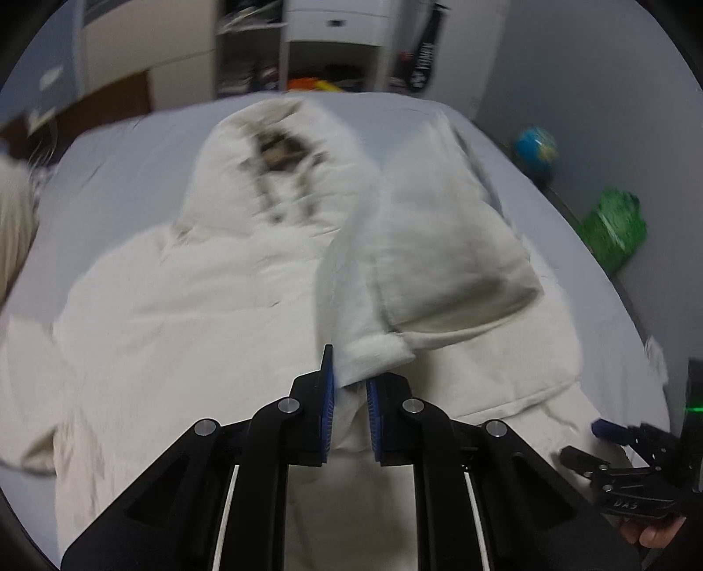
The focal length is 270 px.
At what distance from the camera does the spot at <302, 384> appear (inches)? Reply in plain English.
About 3.4 in.
How far is the spot at <437, 87> from the spot at <175, 200> (inches)? Reply in plain English.
Just about 79.0 in.
What depth would a depth sensor at the camera report for the spot at <437, 87> (inches)? Reply in plain English.
Its depth is about 59.6 in.
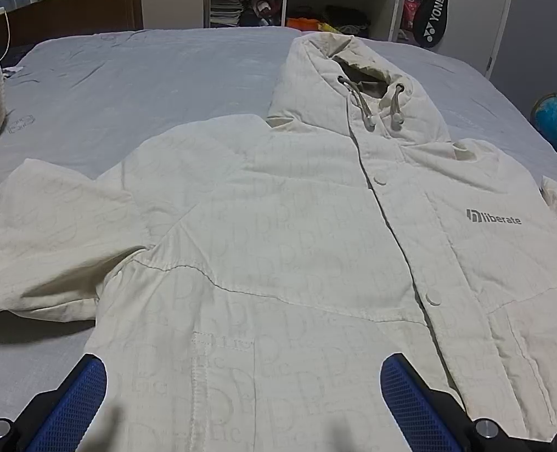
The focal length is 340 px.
At what distance from the camera does the spot at <482, 323> appear (inches)? Reply in plain English.
About 9.4 in.
How far is the spot at <246, 275> from the spot at <35, 57> (inches)? Reply in plain English.
Just about 44.2 in.
What depth would a depth sensor at the camera report for the spot at <434, 413> (inches)? Reply in plain English.
Its depth is about 2.9 in.
